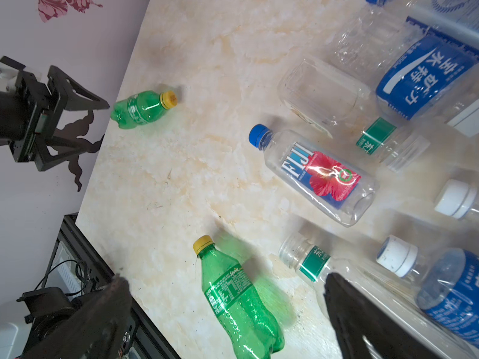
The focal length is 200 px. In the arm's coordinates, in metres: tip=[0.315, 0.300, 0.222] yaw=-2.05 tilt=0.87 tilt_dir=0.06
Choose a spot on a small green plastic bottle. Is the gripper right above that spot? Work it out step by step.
Small green plastic bottle: pixel (250, 324)
Where the gripper would land: (298, 248)
Offset right in the image ≈ -0.062 m
Offset up in the image ≈ -0.083 m
Image right, in the arm's axes = (cos(yaw), sin(yaw)) = (cos(-2.05), sin(-2.05)) = (-0.461, -0.887)
Image up, in the arm's axes = (-sin(yaw), cos(yaw)) = (0.887, -0.461)
Move = offset right × image right + offset up × image up = -0.062 × (-0.461, -0.887) + (-0.083) × (0.887, -0.461) = (-0.045, 0.093) m
Goal = tip + move = (0.315, 0.300) + (-0.045, 0.093) = (0.270, 0.393) m
Length of the move = √((-0.045)² + 0.093²) = 0.103 m
Lined up (within 0.02 m)? 0.103 ≥ 0.02, so no
